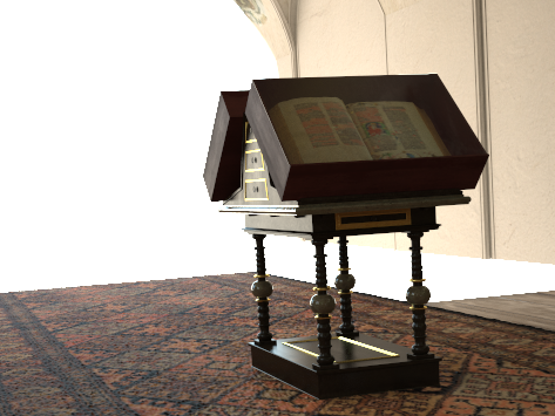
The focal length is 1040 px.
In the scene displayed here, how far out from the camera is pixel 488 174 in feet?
52.1

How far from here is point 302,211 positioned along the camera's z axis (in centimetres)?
597

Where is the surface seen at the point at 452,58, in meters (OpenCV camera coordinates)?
(2.72, -2.33, 16.57)

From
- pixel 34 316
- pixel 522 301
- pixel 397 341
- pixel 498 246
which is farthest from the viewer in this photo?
pixel 498 246

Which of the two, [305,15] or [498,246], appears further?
[305,15]

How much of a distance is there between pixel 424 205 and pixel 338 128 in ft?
2.25

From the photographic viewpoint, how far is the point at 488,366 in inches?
276

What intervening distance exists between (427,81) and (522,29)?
8.69 meters

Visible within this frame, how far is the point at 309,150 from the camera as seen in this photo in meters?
5.96

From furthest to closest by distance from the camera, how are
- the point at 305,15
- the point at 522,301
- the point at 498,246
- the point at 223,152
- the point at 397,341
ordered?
the point at 305,15
the point at 498,246
the point at 522,301
the point at 397,341
the point at 223,152

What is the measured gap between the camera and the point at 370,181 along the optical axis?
6.08 meters

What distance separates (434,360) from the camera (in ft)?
21.1

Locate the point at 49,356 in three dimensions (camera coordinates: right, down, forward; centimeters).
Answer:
(-186, 122, 838)

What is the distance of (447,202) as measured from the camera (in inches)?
247

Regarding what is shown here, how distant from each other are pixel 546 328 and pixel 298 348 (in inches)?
106

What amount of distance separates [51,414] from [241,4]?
1908 cm

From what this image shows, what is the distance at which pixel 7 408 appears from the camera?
639 centimetres

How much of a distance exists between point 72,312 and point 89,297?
1.64m

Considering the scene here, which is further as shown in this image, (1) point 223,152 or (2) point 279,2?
(2) point 279,2

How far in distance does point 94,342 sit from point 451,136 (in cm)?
413

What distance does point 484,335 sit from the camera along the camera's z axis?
8.28 meters

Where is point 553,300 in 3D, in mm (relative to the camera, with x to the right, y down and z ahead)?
(2752, 932, 10520)
